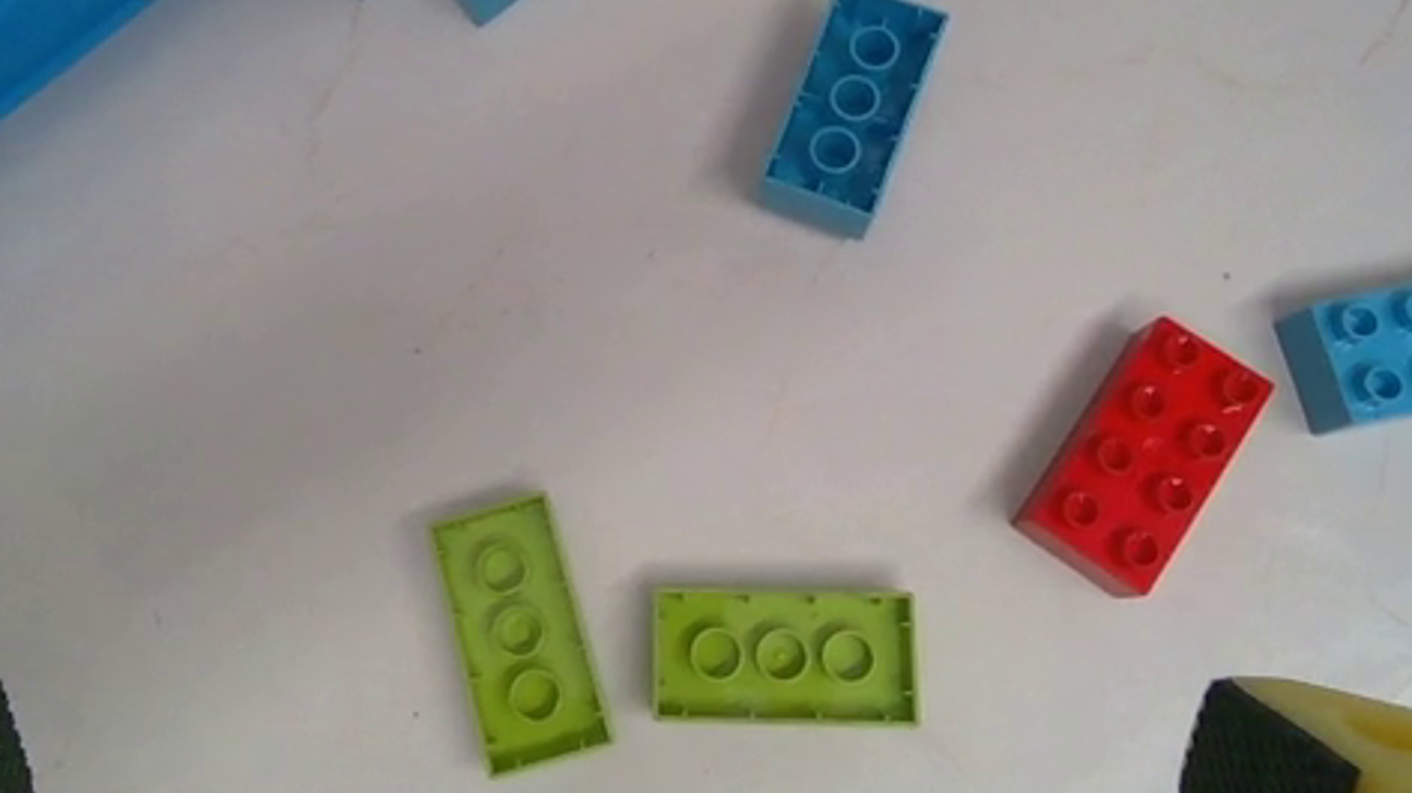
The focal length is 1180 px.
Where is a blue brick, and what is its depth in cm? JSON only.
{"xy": [851, 112], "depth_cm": 32.4}
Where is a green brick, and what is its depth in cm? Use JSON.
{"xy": [504, 576], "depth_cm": 30.0}
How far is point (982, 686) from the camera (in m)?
0.29
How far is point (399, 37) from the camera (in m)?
0.35
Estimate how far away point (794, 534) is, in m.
0.30
